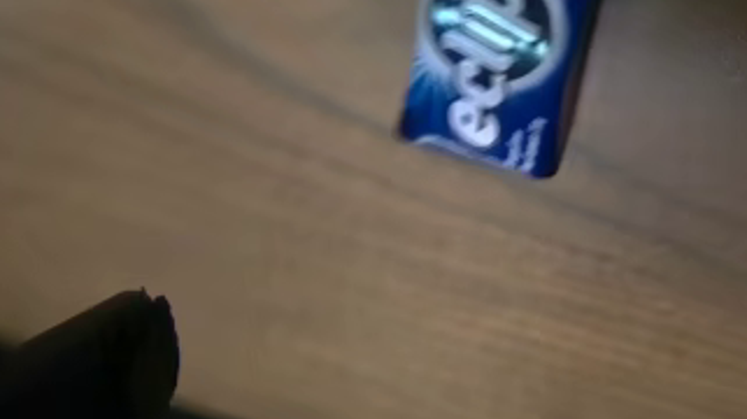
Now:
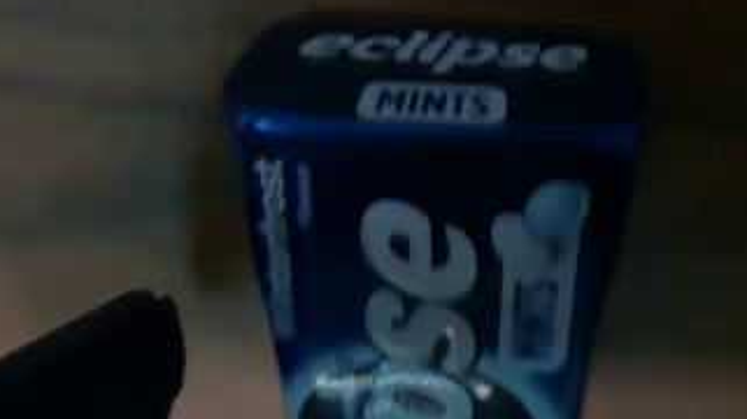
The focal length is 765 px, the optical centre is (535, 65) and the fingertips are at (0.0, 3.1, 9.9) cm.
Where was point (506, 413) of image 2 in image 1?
[538, 11]
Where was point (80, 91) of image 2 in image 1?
out of view
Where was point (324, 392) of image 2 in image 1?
out of view
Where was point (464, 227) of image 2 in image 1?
out of view
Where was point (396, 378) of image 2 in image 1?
out of view
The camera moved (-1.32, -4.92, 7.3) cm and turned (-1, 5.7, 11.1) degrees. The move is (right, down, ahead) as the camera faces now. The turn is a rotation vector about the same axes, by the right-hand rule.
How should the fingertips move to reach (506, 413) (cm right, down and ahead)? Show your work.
Same point in image 1: (538, 11)
Lens distortion: small
Corrected for the turn = (538, 11) rotated by (1, -5.7, -11.1) degrees = (450, 5)
Disparity in y = 5 - 413 = -408 px
Pixels from centre = 5 - 65 = -60 px
Depth = (focal length * move down - pixels from centre * move ahead) / disparity = (765 * (-4.92) - (-60) * 7.3) / (-408) = (-3763.8 - (-438)) / (-408) = -3325.8 / (-408) = 8.2 cm
Right of the camera = (x - centre x) * depth / focal length = (506 - 535) * 8.2 / 765 = -0.3 cm
Down from the camera = (y - centre y) * depth / focal length = (413 - 65) * 8.2 / 765 = 3.7 cm
From the fingertips = (right, down, depth) - fingertips = (-0.3, 3.7, 8.2) - (0.0, 3.1, 9.9) = (-0.3, 0.6, -1.7) cm
Would the fingertips close on that exact spot? yes
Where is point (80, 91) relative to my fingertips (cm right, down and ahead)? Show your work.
Same point in image 1: out of view, so can't triangulate
Depth by eye ~ 9.1 cm
Right of the camera = (x - centre x) * depth / focal length = (80 - 535) * 9.1 / 765 = -5.4 cm
Down from the camera = (y - centre y) * depth / focal length = (91 - 65) * 9.1 / 765 = 0.3 cm
From the fingertips = (right, down, depth) - fingertips = (-5.4, 0.3, 9.1) - (0.0, 3.1, 9.9) = (-5.4, -2.8, -0.8) cm
Would the fingertips close on that exact spot? no
